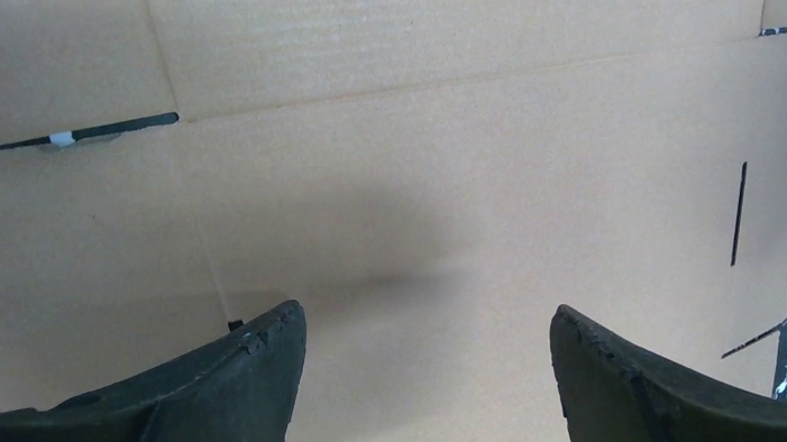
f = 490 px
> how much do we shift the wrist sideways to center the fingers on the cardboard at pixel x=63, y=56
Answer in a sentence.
To be in line with the cardboard at pixel x=63, y=56, the fingertips should slide 3.3 inches to the left.
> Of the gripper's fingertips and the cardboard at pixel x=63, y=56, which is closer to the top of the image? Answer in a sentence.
The cardboard at pixel x=63, y=56 is nearer the top of the image than the gripper's fingertips.
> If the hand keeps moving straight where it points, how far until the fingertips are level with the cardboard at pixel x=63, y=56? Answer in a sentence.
The approach-axis offset between the TCP and the cardboard at pixel x=63, y=56 is 1.0 inches.
